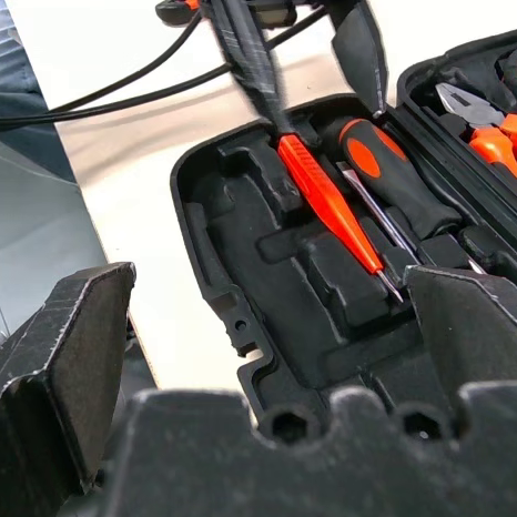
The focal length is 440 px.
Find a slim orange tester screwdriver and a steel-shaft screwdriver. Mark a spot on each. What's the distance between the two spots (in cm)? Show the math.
Slim orange tester screwdriver: pixel (324, 194), depth ~ 23.0 cm
Steel-shaft screwdriver: pixel (391, 166), depth ~ 23.7 cm
Offset in the image plane ~ 4.1 cm
Depth offset = 23.7 - 23.0 = 0.7 cm
Straight-line distance = sqrt(offset in the image plane**2 + depth offset**2) = sqrt(4.1**2 + 0.7**2) = 4.2 cm
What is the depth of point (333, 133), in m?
0.268
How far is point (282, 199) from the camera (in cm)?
24.0
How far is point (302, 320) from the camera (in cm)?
21.0
